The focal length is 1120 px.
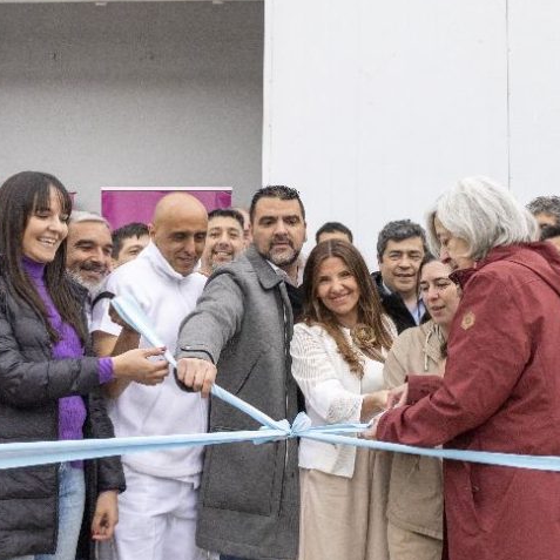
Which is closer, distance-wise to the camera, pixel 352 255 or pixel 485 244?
pixel 485 244

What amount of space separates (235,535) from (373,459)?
1.80ft

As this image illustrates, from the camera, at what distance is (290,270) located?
4337mm

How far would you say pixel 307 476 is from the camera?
3.92m

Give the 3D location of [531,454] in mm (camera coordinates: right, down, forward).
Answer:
(636, 443, 2814)

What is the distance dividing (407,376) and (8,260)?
126 centimetres

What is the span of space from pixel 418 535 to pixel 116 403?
1.13 m

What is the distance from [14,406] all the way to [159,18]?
598cm

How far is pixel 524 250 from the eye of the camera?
2996 mm

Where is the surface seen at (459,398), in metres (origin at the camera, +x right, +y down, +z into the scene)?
(0.46, 0.30, 2.84)

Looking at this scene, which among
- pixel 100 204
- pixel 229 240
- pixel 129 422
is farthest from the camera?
pixel 100 204

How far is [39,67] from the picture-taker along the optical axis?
28.8 feet

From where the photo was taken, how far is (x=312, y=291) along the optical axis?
4046 millimetres

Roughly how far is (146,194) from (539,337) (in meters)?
5.95

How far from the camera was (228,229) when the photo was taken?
5458 millimetres

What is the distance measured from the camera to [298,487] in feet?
13.0

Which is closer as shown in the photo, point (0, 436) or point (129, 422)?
point (0, 436)

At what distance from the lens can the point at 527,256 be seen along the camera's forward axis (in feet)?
9.75

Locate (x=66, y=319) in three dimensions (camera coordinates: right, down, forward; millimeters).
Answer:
(-651, 122, 3460)

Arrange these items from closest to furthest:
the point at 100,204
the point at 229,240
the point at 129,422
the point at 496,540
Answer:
1. the point at 496,540
2. the point at 129,422
3. the point at 229,240
4. the point at 100,204

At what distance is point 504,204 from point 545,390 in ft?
1.74

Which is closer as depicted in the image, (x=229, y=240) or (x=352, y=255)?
(x=352, y=255)

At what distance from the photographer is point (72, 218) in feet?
16.7
